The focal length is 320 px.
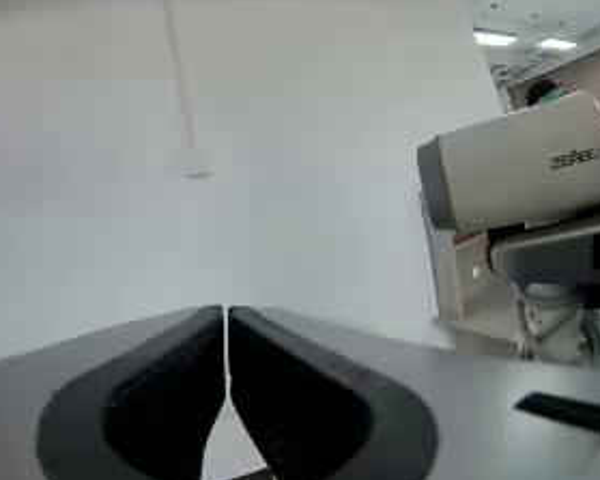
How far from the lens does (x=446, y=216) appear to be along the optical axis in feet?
0.76

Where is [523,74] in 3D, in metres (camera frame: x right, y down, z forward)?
(3.615, -2.297, 4.286)

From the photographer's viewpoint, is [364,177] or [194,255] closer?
[194,255]

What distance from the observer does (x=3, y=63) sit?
70.1 centimetres

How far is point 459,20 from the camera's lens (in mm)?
1620

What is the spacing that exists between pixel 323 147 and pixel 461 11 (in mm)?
1441

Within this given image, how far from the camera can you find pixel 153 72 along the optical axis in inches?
36.84

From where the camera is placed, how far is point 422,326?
1.47m

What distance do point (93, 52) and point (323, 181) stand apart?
3.211ft

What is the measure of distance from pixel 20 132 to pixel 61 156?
17.1 centimetres

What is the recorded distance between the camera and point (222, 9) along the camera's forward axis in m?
1.02

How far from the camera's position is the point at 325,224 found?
4.067ft

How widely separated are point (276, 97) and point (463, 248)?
1117 mm

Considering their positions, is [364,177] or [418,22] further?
[418,22]

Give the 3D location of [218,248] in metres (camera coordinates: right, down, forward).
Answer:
(-0.268, 0.035, 1.074)

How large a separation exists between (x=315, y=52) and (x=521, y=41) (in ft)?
13.34

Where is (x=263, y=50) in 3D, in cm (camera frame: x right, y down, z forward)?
(-12.2, -72.6, 110.4)

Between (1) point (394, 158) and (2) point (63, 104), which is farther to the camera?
(1) point (394, 158)

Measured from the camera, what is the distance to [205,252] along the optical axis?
3.466 ft

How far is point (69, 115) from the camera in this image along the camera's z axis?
2.724 feet

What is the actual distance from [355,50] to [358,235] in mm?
808
